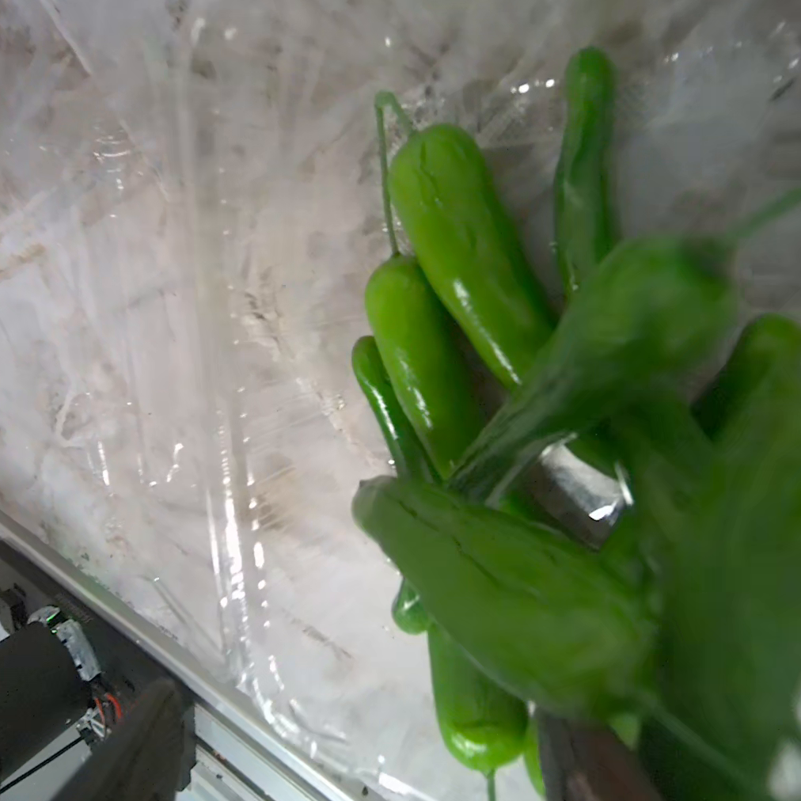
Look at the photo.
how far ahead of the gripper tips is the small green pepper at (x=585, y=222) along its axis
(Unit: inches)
2.4
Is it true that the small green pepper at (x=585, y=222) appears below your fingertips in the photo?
no
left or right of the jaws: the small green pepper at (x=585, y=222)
right
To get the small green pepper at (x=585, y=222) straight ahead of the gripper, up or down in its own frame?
up
